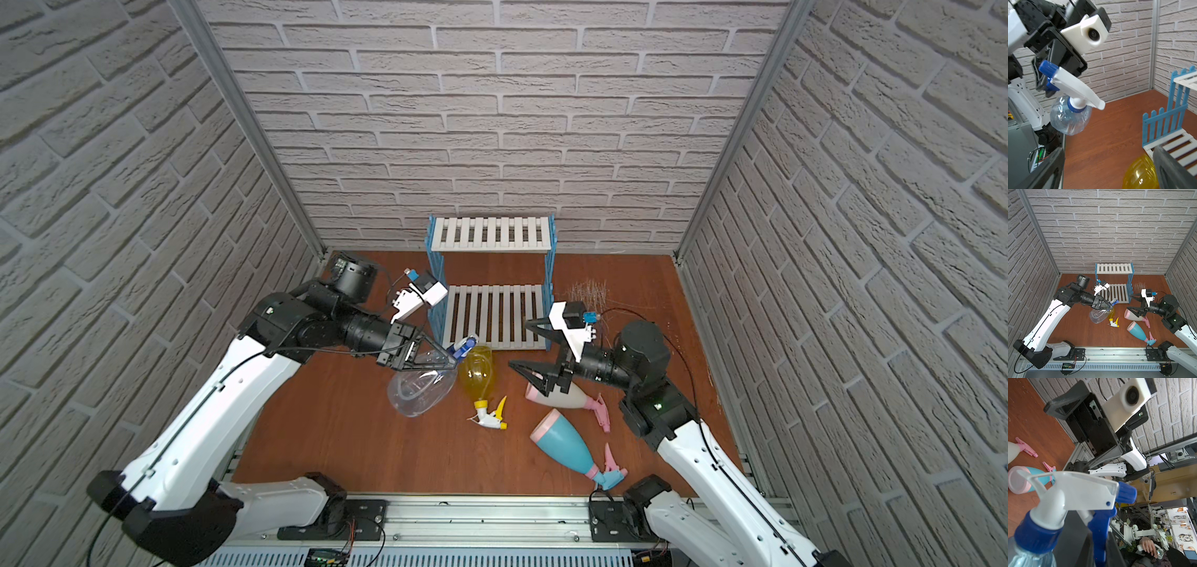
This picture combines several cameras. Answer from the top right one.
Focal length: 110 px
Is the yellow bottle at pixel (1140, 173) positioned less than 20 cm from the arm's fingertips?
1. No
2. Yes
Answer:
1
